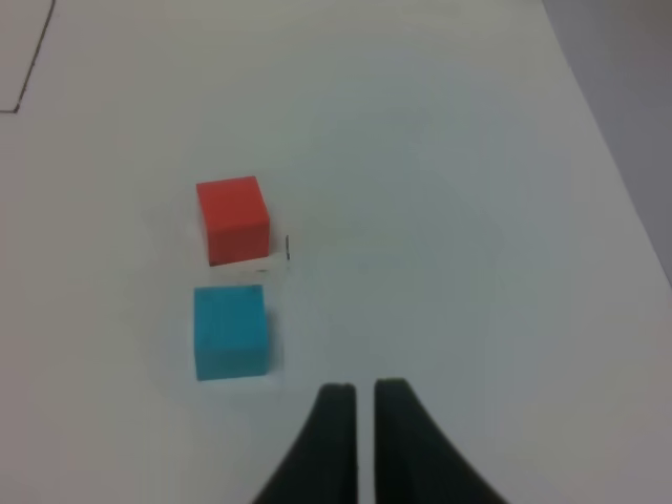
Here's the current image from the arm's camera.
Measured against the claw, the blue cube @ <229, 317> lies left.
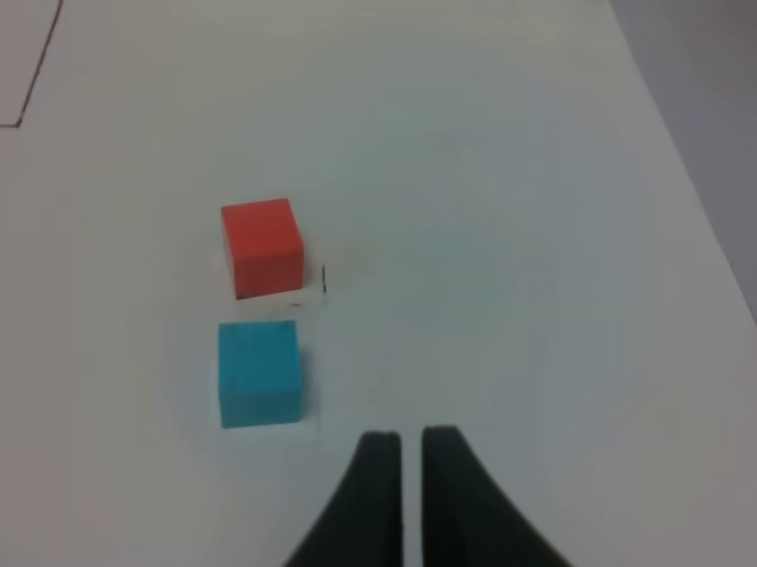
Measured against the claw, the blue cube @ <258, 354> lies left.
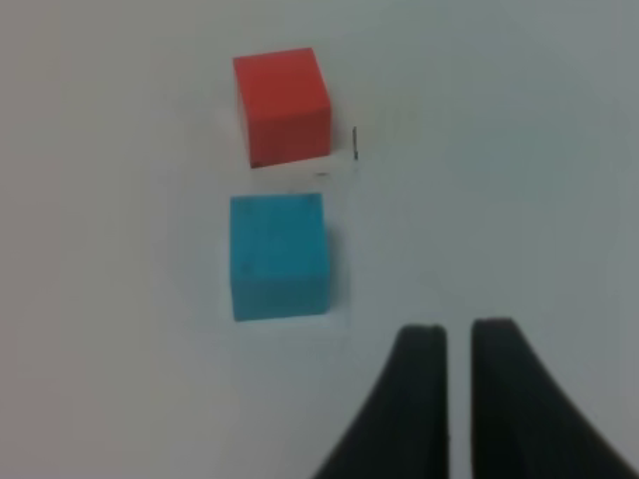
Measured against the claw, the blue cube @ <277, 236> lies left.
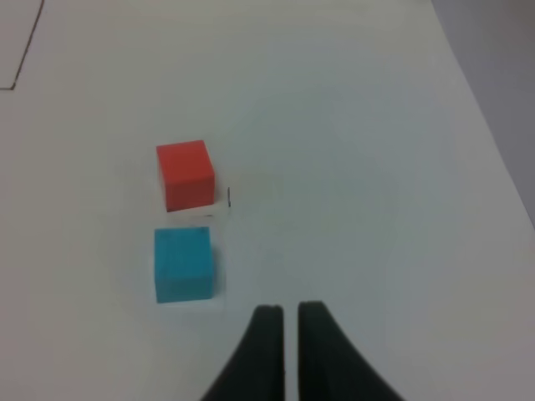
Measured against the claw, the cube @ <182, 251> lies left.
